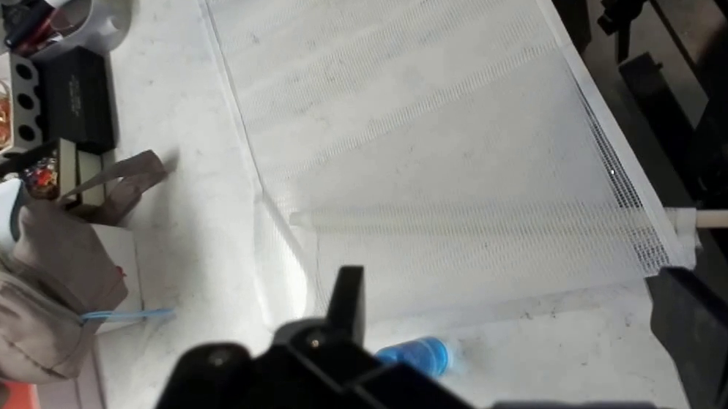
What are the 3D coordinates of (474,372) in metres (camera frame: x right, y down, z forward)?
(0.083, 0.127, 0.397)

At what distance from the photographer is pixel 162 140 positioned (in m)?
0.564

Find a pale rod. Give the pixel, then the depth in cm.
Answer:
[724,218], 33.1 cm

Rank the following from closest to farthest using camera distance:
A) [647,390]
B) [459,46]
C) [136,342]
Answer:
[647,390] < [459,46] < [136,342]

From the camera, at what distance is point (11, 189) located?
19.92 inches

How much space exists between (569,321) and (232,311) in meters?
0.294

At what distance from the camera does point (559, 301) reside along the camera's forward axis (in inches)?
14.90

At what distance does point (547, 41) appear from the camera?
1.344 ft

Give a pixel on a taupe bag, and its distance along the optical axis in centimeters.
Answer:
(15,311), 40.7 centimeters

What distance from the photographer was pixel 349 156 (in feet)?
1.538

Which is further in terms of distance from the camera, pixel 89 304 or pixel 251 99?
pixel 251 99

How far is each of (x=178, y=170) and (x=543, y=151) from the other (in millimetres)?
352

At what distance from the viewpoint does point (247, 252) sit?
1.637 feet

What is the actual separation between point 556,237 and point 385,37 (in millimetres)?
226

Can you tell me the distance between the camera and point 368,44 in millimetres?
478

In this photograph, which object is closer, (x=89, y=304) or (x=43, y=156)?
(x=89, y=304)

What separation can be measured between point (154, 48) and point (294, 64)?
177mm

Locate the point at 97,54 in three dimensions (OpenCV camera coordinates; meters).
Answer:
(-0.285, -0.161, 0.611)

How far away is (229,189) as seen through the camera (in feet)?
1.700
